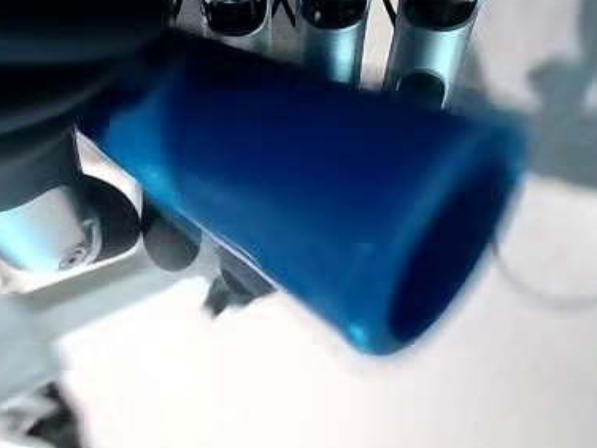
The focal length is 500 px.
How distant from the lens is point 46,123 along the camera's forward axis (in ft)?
0.236

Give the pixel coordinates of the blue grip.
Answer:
(302,210)

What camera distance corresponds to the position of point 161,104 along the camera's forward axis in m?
0.090

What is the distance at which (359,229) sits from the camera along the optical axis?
69mm

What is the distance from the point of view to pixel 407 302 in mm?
80

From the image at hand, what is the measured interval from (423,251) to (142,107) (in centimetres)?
5.7

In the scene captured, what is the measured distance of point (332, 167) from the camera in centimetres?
7.3

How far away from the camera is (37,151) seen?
0.075 meters

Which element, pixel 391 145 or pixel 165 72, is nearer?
pixel 391 145

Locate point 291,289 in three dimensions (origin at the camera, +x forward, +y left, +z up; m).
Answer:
(0.078, 0.001, -0.010)

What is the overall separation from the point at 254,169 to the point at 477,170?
3.3 cm

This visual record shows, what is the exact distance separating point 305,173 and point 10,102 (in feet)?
0.132

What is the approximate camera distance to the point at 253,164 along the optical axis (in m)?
0.079

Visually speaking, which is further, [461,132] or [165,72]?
[165,72]

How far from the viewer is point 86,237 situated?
4.06 inches

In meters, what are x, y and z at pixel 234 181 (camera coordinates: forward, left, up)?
(0.080, 0.010, 0.007)

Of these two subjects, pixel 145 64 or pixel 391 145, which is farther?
pixel 145 64

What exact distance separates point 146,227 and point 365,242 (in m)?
0.075
